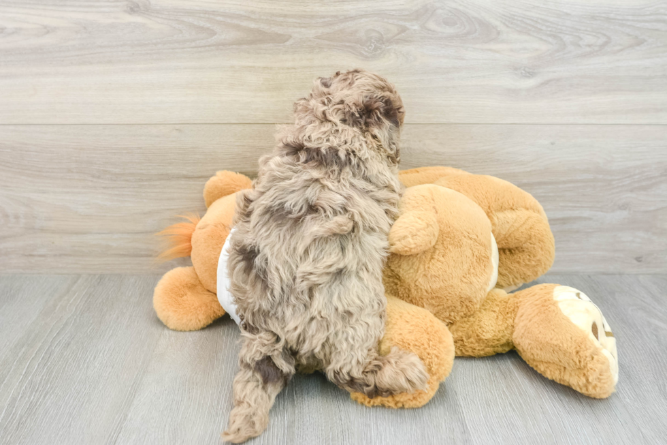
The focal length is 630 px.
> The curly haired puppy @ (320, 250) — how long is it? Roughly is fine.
Around 36 centimeters
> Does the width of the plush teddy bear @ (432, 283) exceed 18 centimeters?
Yes
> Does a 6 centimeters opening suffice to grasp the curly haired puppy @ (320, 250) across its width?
No
